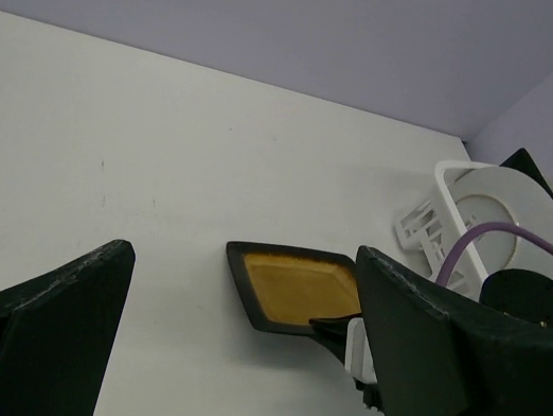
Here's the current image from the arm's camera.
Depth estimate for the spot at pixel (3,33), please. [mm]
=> From where the picture was taken, the spot at pixel (3,33) is about 594 millimetres away.
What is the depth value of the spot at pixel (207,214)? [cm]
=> The estimated depth of the spot at pixel (207,214) from the camera is 58.0 centimetres.
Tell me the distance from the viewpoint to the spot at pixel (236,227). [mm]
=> Looking through the camera, the spot at pixel (236,227) is about 590 millimetres away.
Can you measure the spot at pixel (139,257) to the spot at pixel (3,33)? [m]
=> Taking depth into account, the spot at pixel (139,257) and the spot at pixel (3,33) are 0.409 metres apart.
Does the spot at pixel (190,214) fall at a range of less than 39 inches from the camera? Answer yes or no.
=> yes
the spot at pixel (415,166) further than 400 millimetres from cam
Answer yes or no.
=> yes
